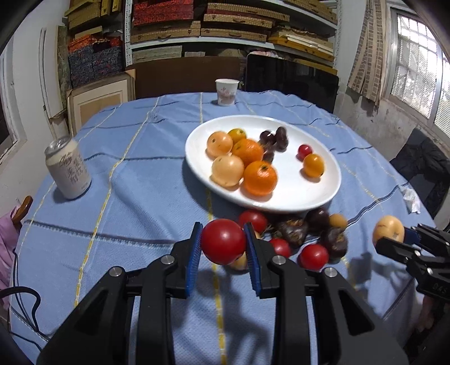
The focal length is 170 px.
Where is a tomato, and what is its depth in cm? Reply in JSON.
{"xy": [222, 241], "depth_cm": 10.0}
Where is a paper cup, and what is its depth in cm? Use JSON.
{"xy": [225, 86], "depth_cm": 46.3}
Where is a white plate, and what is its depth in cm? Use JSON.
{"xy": [296, 193], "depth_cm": 23.4}
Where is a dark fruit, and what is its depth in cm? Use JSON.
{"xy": [317, 218], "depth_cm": 18.2}
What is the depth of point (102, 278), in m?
0.06
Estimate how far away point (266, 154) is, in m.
0.26
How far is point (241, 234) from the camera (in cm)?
10.7
